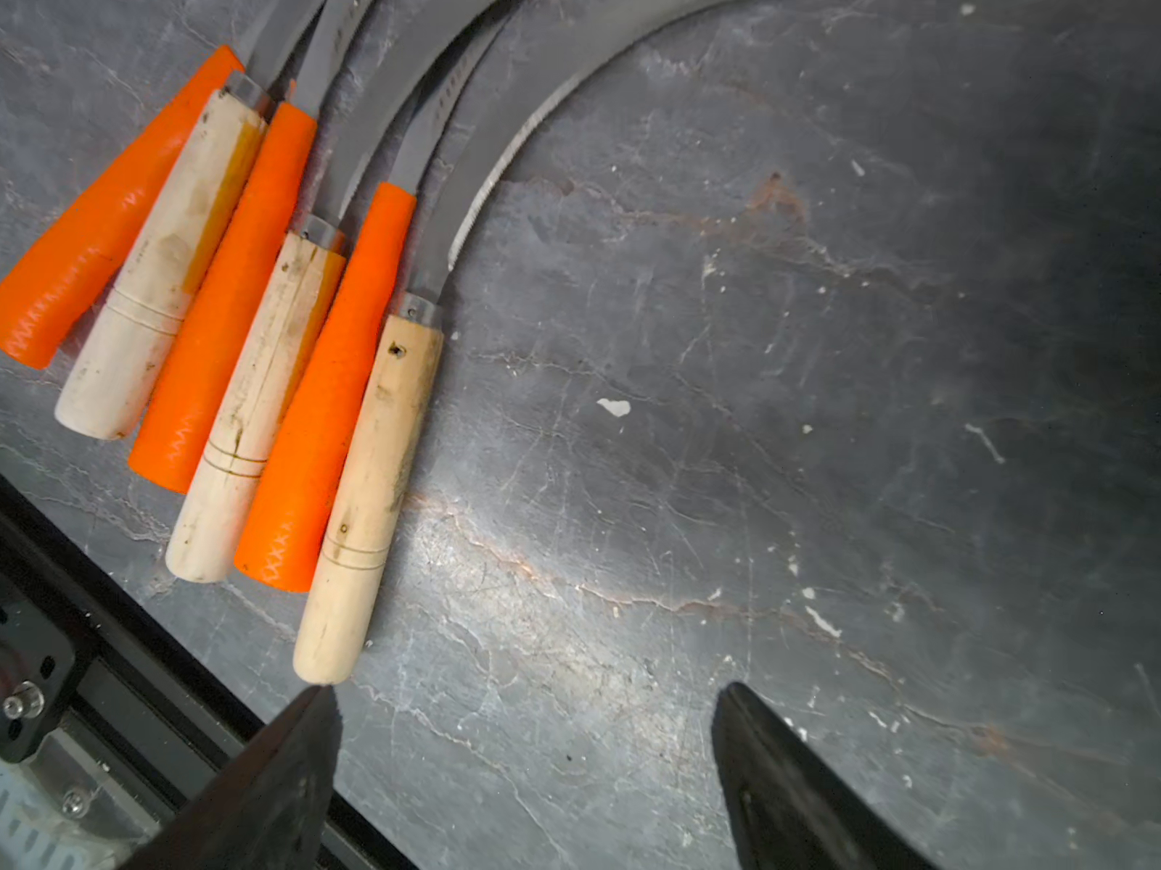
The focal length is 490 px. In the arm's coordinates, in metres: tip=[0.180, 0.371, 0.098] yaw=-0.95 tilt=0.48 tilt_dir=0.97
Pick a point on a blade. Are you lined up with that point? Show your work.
Blade: at (469, 189)
Where the gripper would land: (571, 579)
Error right in the image ≈ -0.038 m
Error up in the image ≈ 0.133 m
Image right, in the arm's axes = (cos(yaw), sin(yaw)) = (cos(-0.95), sin(-0.95)) = (0.582, -0.813)
Image up, in the arm's axes = (-sin(yaw), cos(yaw)) = (0.813, 0.582)
Move = error right * image right + error up * image up = -0.038 * (0.582, -0.813) + 0.133 * (0.813, 0.582) = (0.086, 0.108) m
New position = tip + move = (0.180, 0.371) + (0.086, 0.108) = (0.266, 0.479) m
Distance to move = sqrt(0.086^2 + 0.108^2) = 0.138 m
Lined up (within 0.02 m)? 0.138 >= 0.02, so no
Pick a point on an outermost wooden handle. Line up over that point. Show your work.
Outermost wooden handle: at (373, 482)
Where the gripper would land: (571, 579)
Error right in the image ≈ -0.067 m
Error up in the image ≈ 0.034 m
Image right, in the arm's axes = (cos(yaw), sin(yaw)) = (cos(-0.95), sin(-0.95)) = (0.582, -0.813)
Image up, in the arm's axes = (-sin(yaw), cos(yaw)) = (0.813, 0.582)
Move = error right * image right + error up * image up = -0.067 * (0.582, -0.813) + 0.034 * (0.813, 0.582) = (-0.011, 0.074) m
New position = tip + move = (0.180, 0.371) + (-0.011, 0.074) = (0.169, 0.445) m
Distance to move = sqrt((-0.011)^2 + 0.074^2) = 0.075 m
Already lined up (within 0.02 m)? 0.075 >= 0.02, so no
